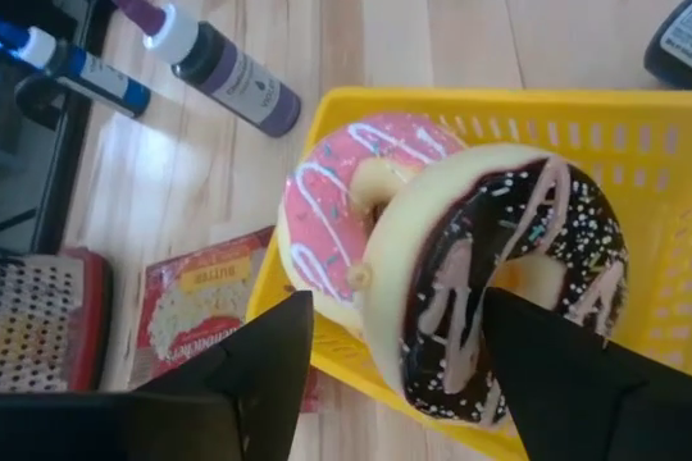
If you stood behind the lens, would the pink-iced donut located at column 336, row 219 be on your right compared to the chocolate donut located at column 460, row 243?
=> no
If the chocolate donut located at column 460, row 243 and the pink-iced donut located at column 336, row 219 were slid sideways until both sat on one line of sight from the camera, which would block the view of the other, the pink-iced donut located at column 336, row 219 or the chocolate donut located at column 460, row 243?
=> the chocolate donut
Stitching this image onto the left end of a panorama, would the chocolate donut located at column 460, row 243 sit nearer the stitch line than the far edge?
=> yes
